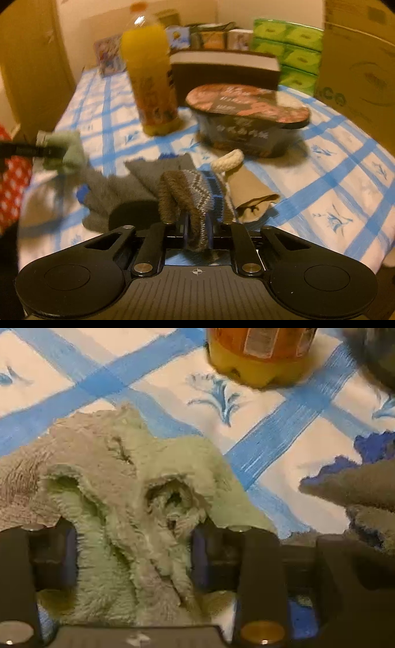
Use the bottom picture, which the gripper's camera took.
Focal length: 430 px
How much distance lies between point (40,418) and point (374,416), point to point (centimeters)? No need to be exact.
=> 25 cm.
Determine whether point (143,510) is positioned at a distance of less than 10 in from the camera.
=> Yes.
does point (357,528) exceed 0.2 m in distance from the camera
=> Yes.
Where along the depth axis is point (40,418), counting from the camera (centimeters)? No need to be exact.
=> 26 cm.
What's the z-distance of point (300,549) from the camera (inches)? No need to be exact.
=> 4 in.
